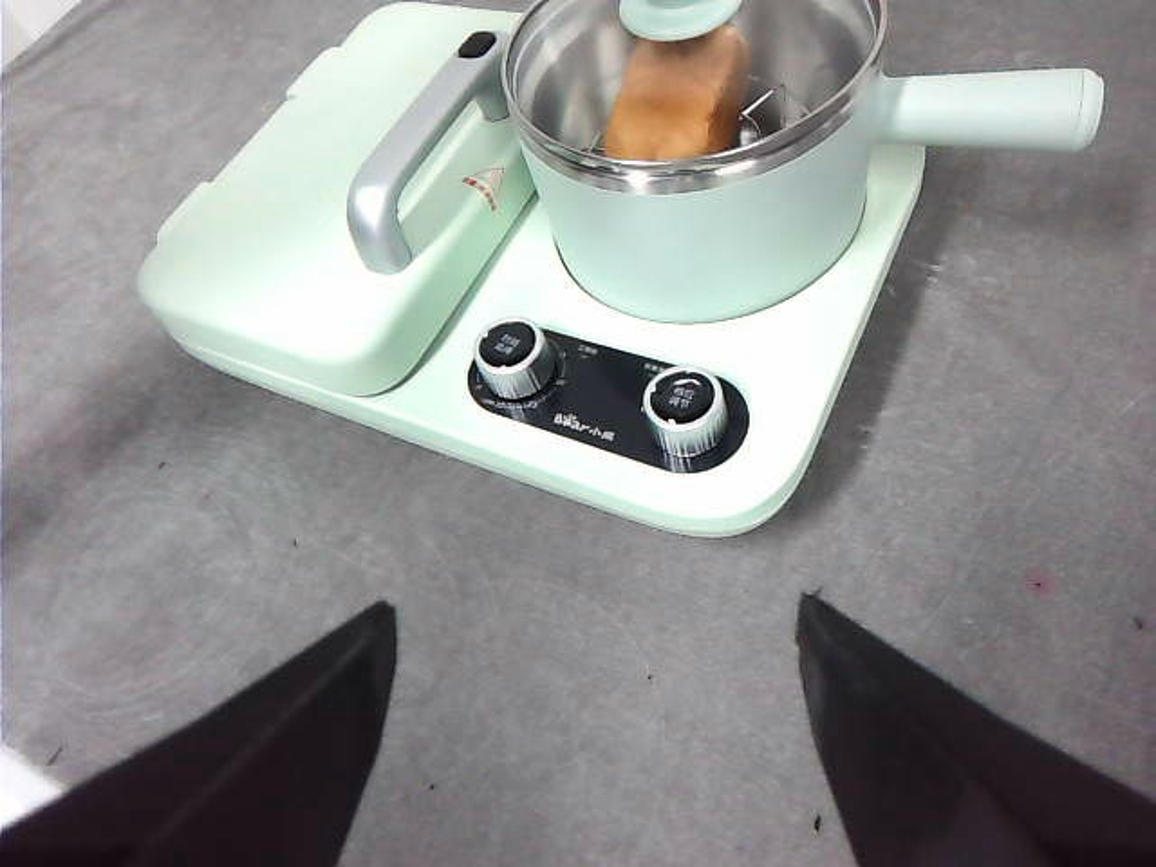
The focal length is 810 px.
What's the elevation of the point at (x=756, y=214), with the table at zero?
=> 11.3 centimetres
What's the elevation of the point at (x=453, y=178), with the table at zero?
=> 9.1 centimetres
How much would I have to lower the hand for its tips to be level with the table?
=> 23.1 centimetres
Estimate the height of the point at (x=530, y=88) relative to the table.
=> 13.9 centimetres
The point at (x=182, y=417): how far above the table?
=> 0.0 centimetres
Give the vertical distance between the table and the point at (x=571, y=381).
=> 5.6 centimetres
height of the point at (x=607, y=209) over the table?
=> 11.8 centimetres
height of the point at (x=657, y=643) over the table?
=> 0.0 centimetres
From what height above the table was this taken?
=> 34.9 centimetres
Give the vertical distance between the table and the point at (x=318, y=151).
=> 8.8 centimetres
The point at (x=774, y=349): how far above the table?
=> 5.4 centimetres
